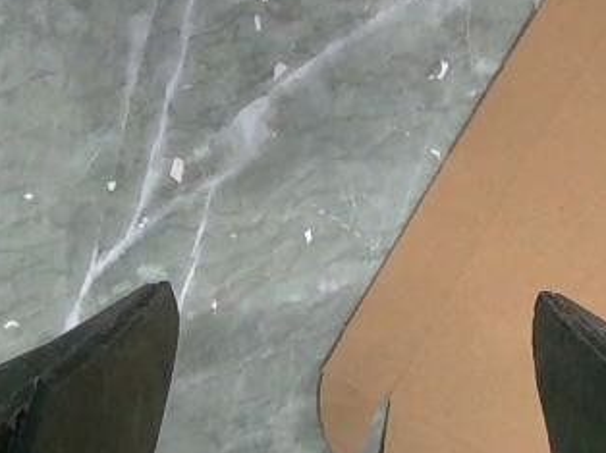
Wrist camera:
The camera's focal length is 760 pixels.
Question: point (429,126) further than 0.42 meters from cam
Answer yes or no.
Answer: no

Question: point (107,68) further than 0.1 meters from cam
Answer yes or no.
Answer: yes

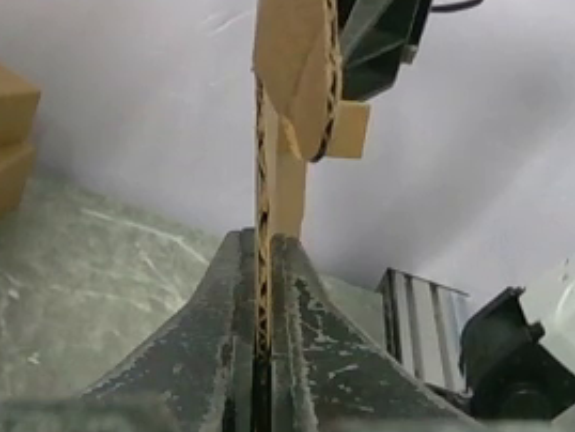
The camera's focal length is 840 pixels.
Question: point (41,20) further than 1.9 meters from cam
Answer yes or no.
Answer: no

Question: point (189,272) further than 0.34 meters from cam
Answer yes or no.
Answer: yes

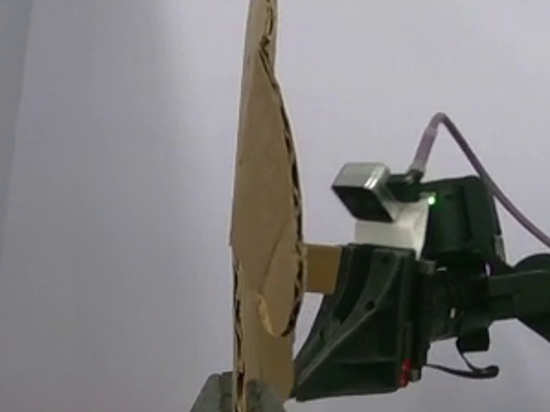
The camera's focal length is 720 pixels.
Question: point (405,274) further than 0.3 meters from cam
Answer yes or no.
Answer: yes

Question: point (0,50) further than 0.39 meters from cam
Answer yes or no.
Answer: yes

